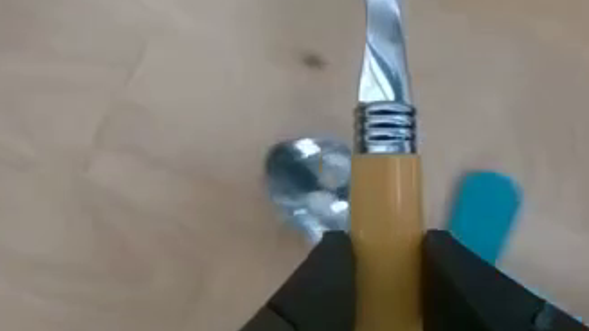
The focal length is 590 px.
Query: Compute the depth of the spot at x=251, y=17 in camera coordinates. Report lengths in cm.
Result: 17.5
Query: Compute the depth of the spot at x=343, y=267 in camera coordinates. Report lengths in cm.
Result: 8.7
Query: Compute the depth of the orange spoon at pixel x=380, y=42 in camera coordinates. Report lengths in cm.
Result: 10.6
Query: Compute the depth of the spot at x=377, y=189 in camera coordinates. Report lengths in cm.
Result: 10.1
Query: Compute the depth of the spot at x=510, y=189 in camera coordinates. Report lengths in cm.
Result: 18.2
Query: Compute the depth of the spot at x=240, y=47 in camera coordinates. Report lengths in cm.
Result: 17.5
